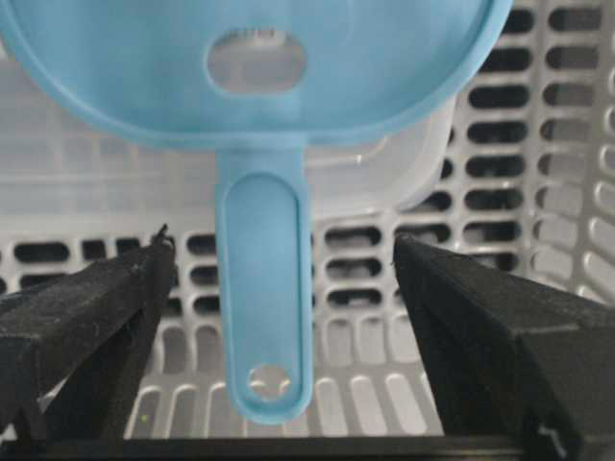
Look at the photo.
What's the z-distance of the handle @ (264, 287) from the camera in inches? 6.7
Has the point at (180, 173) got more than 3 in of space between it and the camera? Yes
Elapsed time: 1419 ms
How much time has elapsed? 1419 ms
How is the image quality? The image is evenly lit but somewhat soft, with little fine detail.
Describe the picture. Two dark gripper fingers are positioned on either side of the handle of a light blue plastic object, above a white slotted basket or rack.
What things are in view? A light blue plastic object with a long handle, a white slotted basket or rack, a translucent whitish surface, and two dark gripper fingers.
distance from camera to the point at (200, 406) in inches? 9.9
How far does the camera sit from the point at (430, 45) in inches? 5.9
